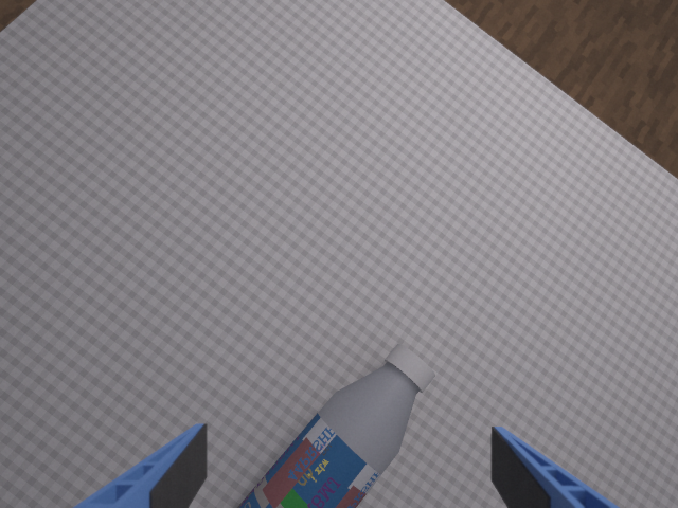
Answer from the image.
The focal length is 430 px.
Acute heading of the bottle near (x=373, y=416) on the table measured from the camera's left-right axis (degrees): 48
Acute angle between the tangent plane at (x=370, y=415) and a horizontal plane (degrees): 27
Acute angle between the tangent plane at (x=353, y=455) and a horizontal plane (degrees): 3
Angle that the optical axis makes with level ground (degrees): 77
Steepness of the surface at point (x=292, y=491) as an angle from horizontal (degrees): 31
